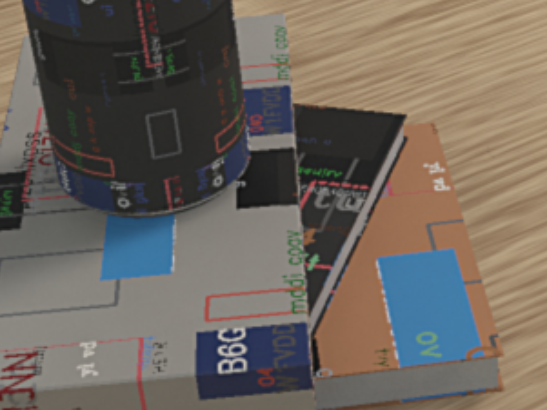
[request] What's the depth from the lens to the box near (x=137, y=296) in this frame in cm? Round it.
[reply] 55 centimetres
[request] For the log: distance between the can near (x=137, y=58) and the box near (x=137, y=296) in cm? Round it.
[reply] 8 centimetres
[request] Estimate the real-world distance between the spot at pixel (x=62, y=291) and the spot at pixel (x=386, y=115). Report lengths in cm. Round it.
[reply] 20 centimetres
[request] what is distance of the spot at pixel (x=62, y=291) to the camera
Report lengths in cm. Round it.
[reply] 55 centimetres
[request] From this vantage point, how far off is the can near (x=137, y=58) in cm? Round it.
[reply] 54 centimetres
